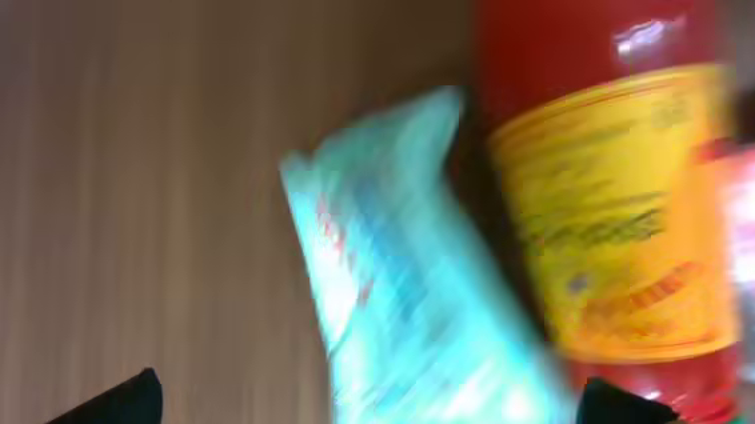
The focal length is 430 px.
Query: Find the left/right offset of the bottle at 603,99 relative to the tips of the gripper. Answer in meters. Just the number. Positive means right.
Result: +0.063
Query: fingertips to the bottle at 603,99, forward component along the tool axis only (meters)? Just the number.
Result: 0.049
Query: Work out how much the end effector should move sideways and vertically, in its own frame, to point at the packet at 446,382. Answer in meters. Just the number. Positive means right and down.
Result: (+0.025, +0.030)
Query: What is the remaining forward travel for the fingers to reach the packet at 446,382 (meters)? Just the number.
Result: 0.037
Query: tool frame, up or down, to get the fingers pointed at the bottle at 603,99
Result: up
